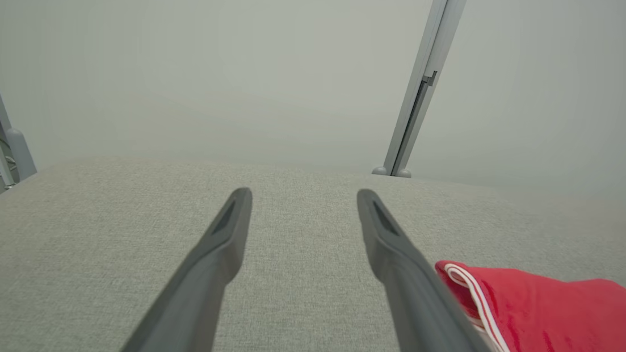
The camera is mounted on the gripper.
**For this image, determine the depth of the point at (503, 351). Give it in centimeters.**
18.2 centimeters.

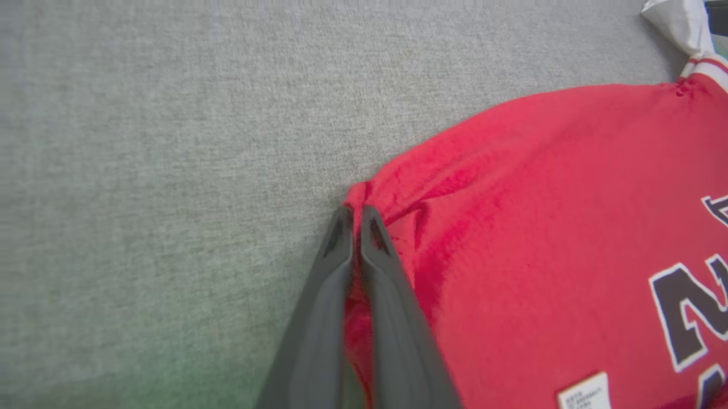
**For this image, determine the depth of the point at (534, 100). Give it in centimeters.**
13.9 centimeters.

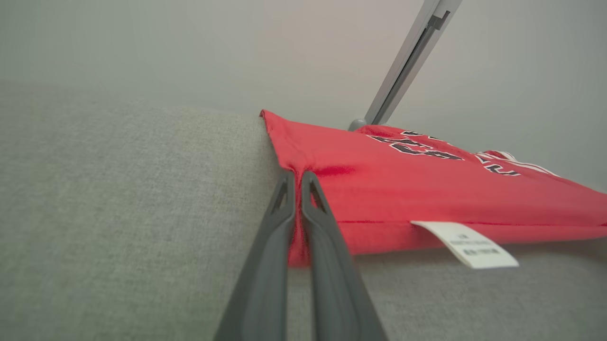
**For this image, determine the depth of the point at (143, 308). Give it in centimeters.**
10.2 centimeters.

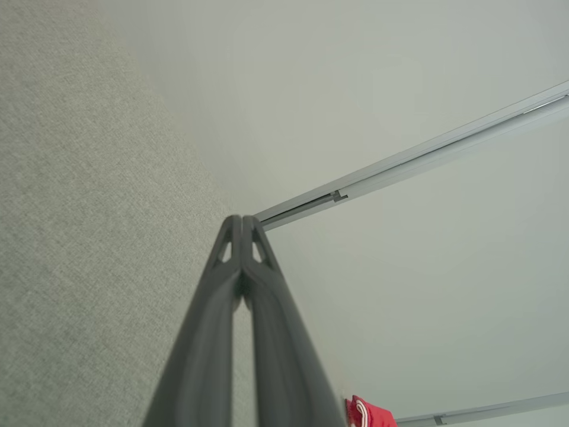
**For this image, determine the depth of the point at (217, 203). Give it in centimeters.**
37.9 centimeters.

